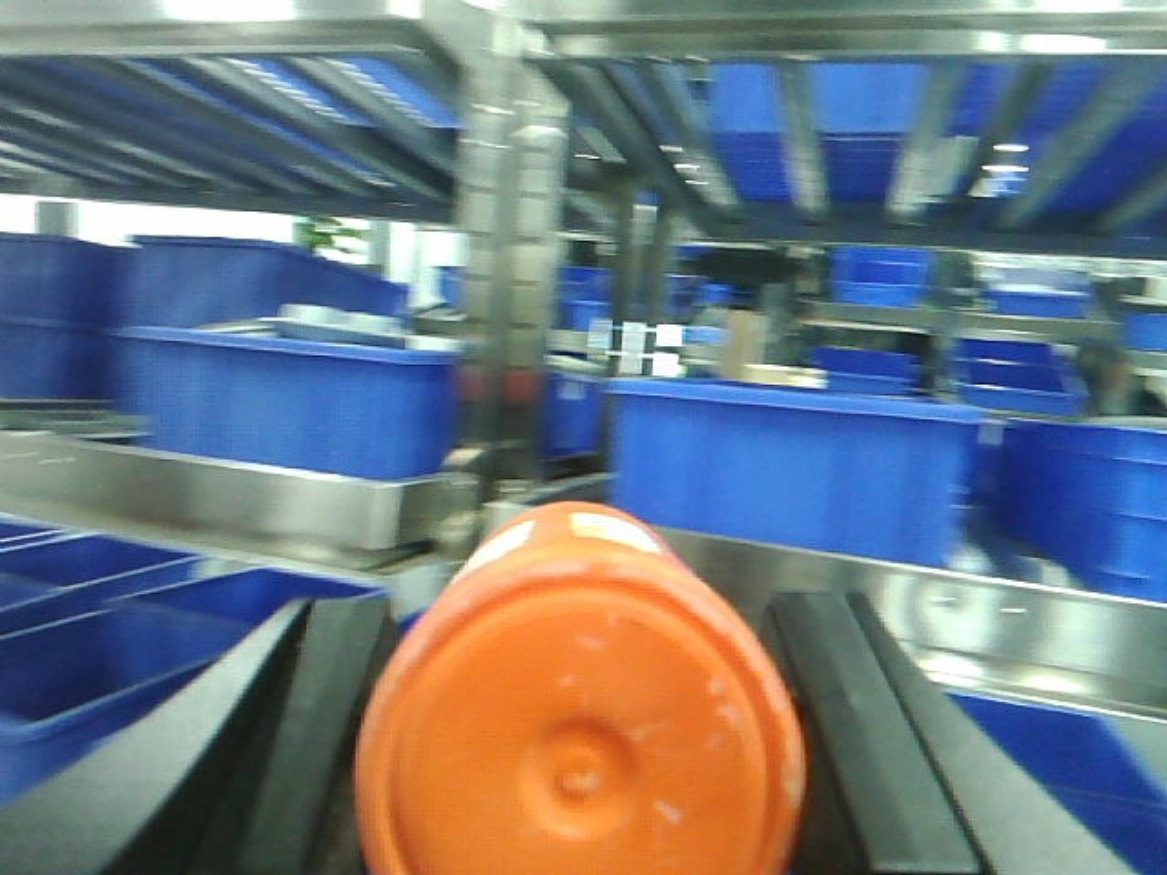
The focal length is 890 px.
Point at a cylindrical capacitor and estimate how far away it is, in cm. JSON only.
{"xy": [578, 784], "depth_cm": 8.9}
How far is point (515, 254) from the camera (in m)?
0.96
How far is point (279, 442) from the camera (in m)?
1.08
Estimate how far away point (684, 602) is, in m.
0.09
